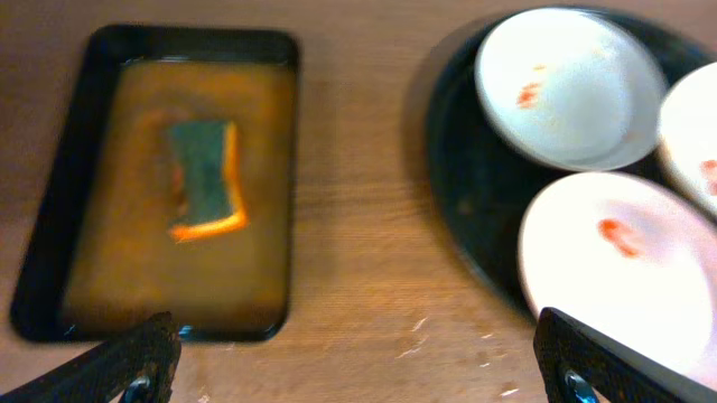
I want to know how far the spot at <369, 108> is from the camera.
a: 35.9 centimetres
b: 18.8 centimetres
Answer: a: 35.9 centimetres
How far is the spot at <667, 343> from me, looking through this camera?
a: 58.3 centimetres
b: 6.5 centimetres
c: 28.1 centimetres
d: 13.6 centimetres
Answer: c: 28.1 centimetres
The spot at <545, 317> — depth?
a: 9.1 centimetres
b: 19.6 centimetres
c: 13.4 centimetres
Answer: a: 9.1 centimetres
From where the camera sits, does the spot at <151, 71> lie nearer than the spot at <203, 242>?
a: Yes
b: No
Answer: b: No
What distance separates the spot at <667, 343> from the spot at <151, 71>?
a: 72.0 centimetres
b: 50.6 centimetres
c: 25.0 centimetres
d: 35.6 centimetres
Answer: b: 50.6 centimetres
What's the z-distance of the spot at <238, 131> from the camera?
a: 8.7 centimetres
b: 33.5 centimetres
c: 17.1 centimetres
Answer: b: 33.5 centimetres
